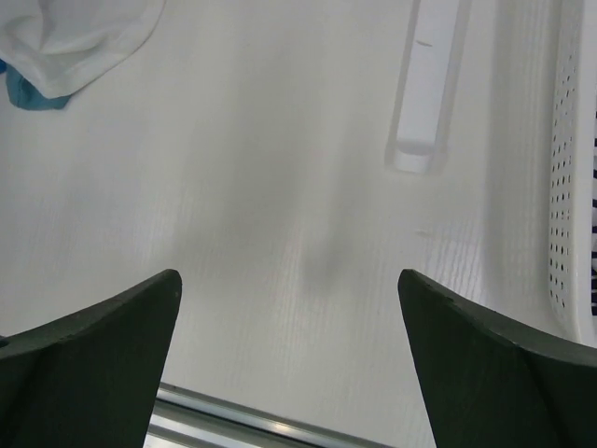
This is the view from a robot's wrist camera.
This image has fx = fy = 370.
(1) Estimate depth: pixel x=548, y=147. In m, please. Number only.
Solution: 0.272
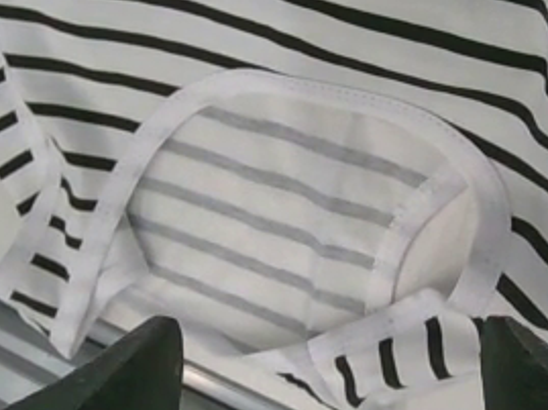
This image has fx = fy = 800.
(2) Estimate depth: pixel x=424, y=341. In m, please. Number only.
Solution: 0.277
